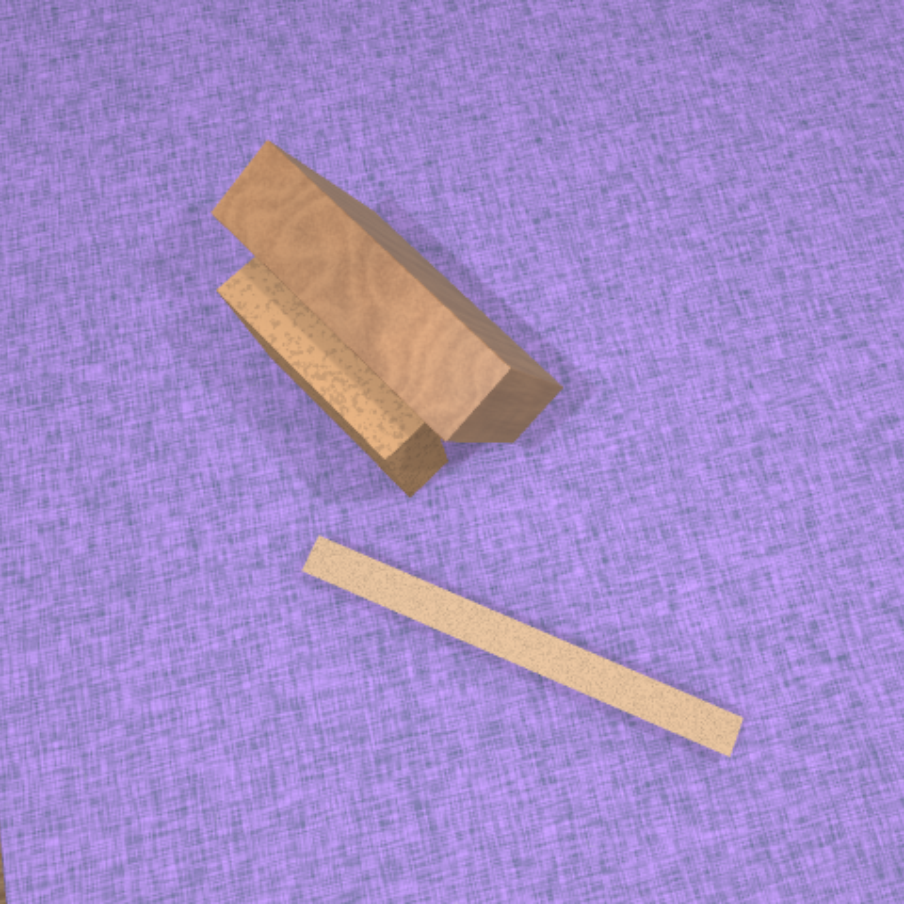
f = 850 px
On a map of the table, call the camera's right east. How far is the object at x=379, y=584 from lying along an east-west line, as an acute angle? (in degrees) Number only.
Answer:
24
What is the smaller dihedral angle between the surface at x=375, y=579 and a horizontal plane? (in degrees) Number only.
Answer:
0
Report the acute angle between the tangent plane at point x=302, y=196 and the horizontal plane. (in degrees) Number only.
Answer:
20
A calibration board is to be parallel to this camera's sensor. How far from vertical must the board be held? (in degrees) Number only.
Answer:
75
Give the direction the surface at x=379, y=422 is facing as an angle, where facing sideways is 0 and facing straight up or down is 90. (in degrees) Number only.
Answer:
90
